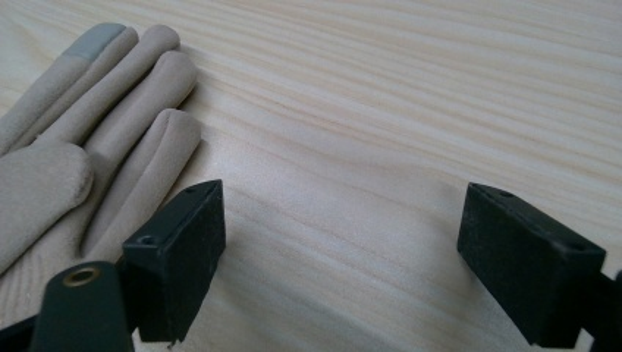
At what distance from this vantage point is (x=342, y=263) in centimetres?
10.4

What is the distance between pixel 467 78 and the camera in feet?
0.467

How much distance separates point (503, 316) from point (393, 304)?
33mm

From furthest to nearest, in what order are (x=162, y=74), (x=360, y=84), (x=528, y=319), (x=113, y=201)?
1. (x=360, y=84)
2. (x=162, y=74)
3. (x=113, y=201)
4. (x=528, y=319)

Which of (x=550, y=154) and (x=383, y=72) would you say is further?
(x=383, y=72)

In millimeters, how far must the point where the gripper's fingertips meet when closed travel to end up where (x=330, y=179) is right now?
9

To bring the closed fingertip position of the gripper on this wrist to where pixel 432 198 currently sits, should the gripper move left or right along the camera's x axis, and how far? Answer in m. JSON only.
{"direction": "right", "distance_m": 0.035}

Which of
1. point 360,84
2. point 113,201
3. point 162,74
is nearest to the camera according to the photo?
point 113,201

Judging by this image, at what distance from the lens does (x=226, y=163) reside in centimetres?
12.2

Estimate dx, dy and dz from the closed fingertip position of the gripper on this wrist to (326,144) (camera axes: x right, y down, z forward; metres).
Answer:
(-0.002, -0.021, 0.013)

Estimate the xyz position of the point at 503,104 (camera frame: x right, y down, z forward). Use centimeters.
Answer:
(8.3, -3.1, 13.5)

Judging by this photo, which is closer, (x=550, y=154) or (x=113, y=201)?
(x=113, y=201)

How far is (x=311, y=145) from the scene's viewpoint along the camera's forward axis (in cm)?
12.5

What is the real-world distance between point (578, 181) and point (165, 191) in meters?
0.150

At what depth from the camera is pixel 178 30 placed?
0.158 meters

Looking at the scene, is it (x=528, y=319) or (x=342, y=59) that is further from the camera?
(x=342, y=59)

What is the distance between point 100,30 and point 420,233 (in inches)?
5.80

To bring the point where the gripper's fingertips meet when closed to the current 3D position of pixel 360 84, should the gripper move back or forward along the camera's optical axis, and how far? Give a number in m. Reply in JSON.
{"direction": "forward", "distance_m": 0.028}

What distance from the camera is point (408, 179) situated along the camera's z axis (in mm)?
118

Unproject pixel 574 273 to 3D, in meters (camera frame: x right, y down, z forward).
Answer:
(0.050, 0.018, 0.060)

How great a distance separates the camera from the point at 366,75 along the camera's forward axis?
0.470 ft

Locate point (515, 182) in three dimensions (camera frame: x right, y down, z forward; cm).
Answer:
(7.6, 0.2, 11.7)

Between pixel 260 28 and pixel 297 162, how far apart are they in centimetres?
8.0

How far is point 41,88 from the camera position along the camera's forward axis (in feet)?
0.361

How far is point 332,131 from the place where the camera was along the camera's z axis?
0.129 metres

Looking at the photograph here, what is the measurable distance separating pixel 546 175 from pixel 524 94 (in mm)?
40

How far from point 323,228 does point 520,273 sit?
5.8 cm
